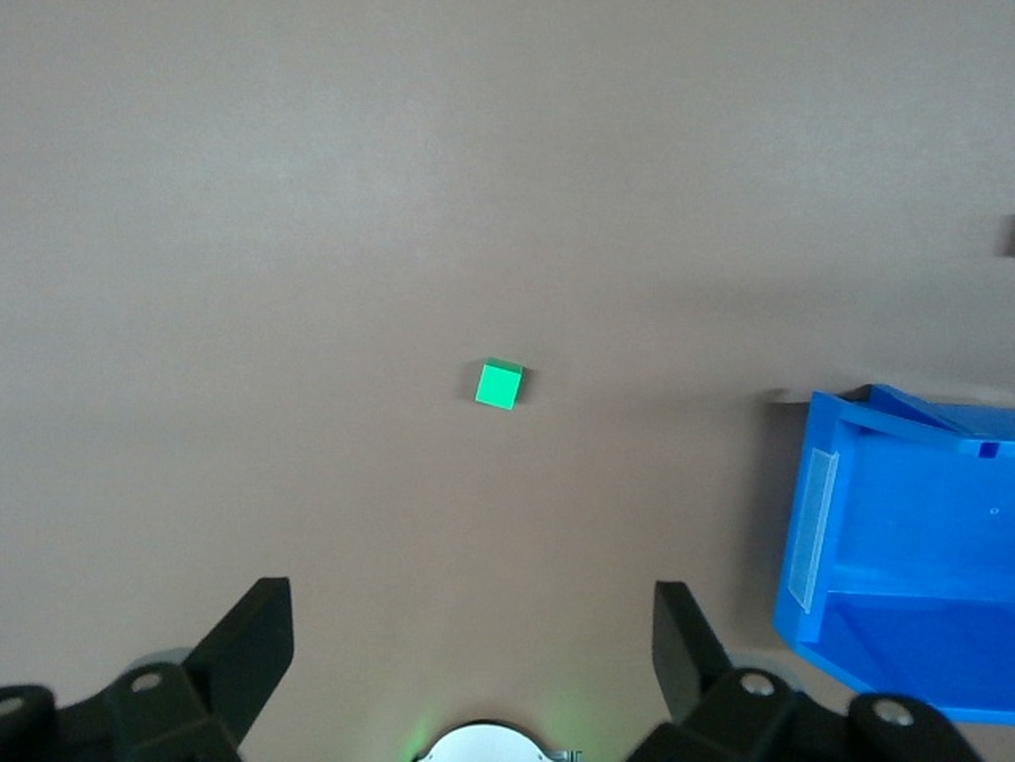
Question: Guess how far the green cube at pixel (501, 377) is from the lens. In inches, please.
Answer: Roughly 21.9 in.

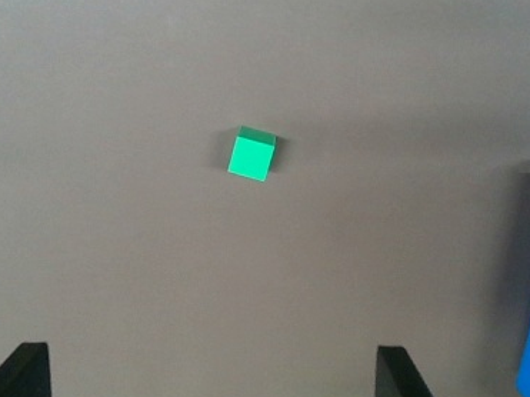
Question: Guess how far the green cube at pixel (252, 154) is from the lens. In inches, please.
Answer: Roughly 19.4 in.

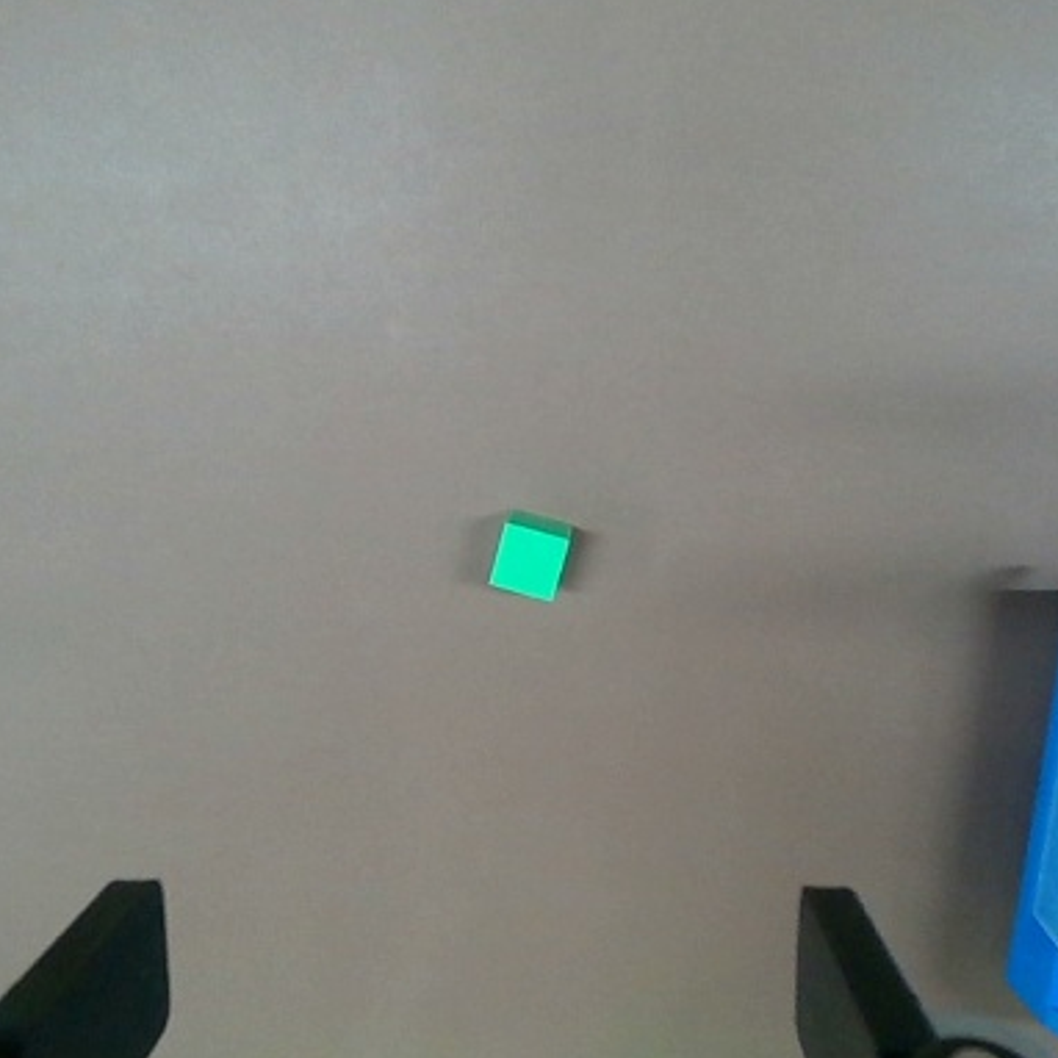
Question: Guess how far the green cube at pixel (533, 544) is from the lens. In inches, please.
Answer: Roughly 22.0 in.

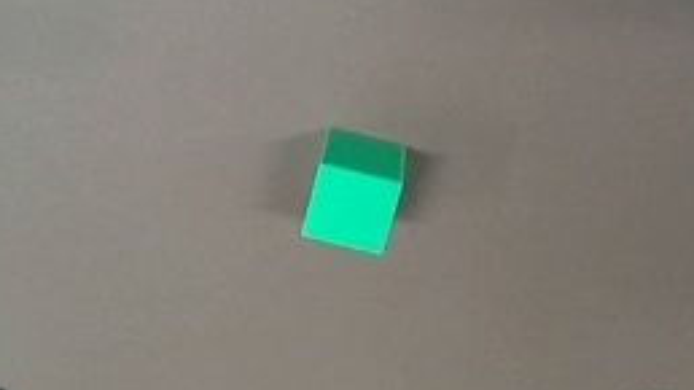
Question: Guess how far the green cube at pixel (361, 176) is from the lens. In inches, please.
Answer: Roughly 16.5 in.

